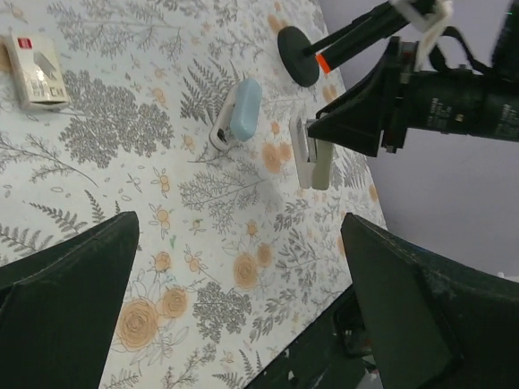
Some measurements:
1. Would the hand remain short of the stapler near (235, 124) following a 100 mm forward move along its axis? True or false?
True.
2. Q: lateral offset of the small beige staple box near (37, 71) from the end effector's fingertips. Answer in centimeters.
left by 15.7
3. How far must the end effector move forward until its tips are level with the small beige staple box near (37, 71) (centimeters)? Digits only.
14.9
